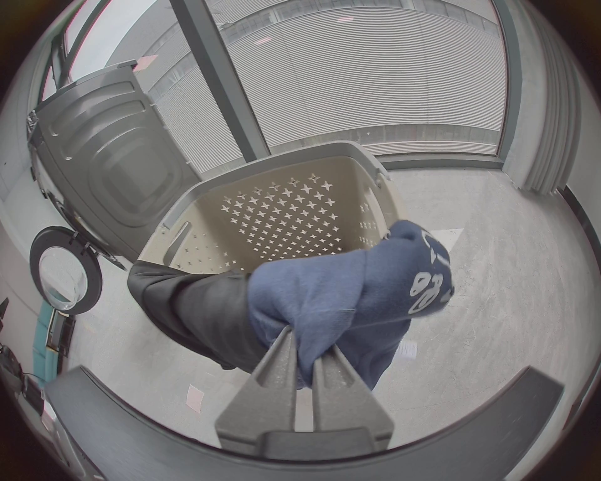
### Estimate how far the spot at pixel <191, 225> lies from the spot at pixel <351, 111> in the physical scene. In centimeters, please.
Roughly 80.3 centimeters.

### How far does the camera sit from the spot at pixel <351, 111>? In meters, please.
Roughly 0.623 meters.

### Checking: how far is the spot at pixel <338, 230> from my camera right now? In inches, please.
Roughly 14.1 inches.

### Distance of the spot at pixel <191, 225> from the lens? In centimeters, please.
Roughly 31.8 centimeters.

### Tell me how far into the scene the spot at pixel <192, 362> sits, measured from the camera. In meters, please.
Roughly 0.394 meters.

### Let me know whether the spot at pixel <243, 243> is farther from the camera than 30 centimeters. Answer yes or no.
Yes.

